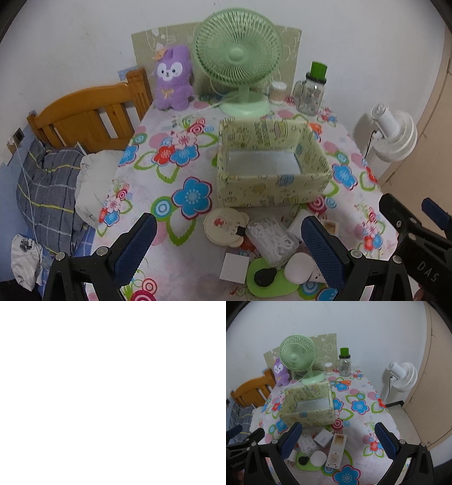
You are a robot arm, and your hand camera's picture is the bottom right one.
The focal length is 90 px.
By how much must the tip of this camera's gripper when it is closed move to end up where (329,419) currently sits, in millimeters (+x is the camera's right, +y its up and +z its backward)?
(-34, -35, -161)

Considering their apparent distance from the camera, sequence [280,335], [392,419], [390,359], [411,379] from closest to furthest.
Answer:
1. [392,419]
2. [280,335]
3. [411,379]
4. [390,359]

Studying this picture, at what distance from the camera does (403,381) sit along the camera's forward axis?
1.808 feet

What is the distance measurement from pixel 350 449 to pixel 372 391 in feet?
1.06

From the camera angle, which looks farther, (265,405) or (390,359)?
(390,359)

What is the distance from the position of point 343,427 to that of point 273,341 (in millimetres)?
725

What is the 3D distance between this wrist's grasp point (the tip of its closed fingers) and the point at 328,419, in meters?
0.17

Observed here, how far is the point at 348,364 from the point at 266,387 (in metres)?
0.76

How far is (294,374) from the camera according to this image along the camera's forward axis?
0.63 meters

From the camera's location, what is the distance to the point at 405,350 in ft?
1.91

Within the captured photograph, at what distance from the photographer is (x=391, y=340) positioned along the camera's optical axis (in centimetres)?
52.2

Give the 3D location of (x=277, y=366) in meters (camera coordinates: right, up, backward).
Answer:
(-0.440, 0.231, -0.486)

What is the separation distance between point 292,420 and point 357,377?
459mm

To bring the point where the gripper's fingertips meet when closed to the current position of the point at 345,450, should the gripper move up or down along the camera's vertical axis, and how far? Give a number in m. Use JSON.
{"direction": "down", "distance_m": 0.137}

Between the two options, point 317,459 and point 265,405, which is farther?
point 265,405

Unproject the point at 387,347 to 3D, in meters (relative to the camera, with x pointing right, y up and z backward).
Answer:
(0.420, 0.433, -0.576)

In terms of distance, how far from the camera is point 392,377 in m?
0.61

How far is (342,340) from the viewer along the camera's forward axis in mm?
519

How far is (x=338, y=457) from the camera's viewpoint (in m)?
0.22

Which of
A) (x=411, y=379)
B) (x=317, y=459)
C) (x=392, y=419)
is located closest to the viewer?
(x=317, y=459)

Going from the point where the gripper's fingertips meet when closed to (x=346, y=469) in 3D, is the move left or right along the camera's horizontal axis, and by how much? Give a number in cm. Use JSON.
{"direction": "right", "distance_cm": 2.4}

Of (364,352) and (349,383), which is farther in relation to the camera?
(364,352)

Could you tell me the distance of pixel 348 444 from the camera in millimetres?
267

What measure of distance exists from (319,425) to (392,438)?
280 millimetres

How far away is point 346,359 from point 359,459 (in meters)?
0.50

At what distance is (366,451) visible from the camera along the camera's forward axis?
0.785 feet

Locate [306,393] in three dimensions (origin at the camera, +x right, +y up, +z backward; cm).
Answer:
(-14.8, 2.0, -38.0)
